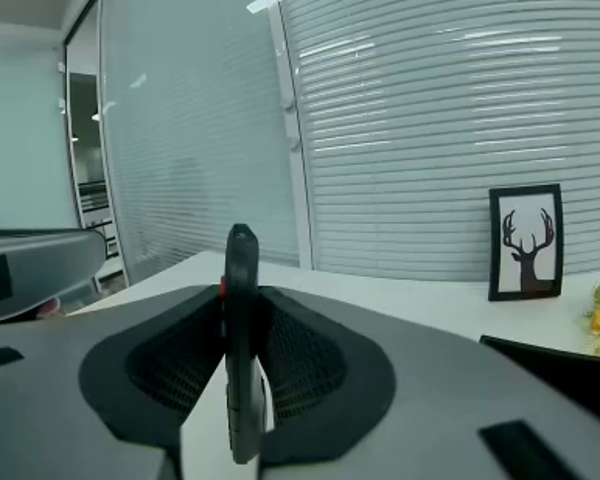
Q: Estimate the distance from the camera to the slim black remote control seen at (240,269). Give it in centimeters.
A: 10.0
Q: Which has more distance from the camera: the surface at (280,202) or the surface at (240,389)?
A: surface at (280,202)
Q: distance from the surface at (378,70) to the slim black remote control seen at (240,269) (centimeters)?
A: 51.9
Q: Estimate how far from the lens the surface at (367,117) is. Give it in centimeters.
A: 46.5
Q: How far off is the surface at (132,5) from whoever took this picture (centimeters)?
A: 54.4
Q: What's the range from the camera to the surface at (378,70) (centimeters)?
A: 41.7
